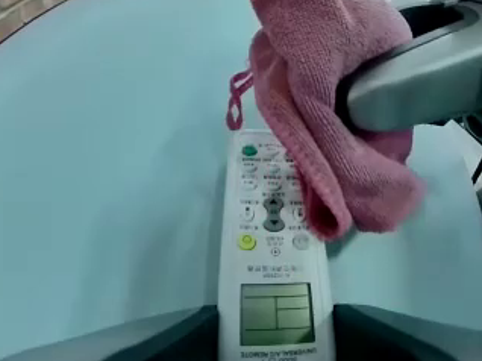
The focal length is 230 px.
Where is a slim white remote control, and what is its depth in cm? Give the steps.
Location: (273, 269)
Edges: (220, 258), (326, 255)
Size in the image = √((326 - 220)² + (258 - 255)²) = 106 px
Actual size ≈ 4.6 cm
Distance from the camera = focal length · actual size / size in the image = 230 · 4.6 / 106 = 10.0 cm
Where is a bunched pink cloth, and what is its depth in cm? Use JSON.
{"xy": [323, 102], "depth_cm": 9.7}
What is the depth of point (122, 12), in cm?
26.1
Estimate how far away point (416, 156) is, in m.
0.169
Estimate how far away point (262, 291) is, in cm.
8.9
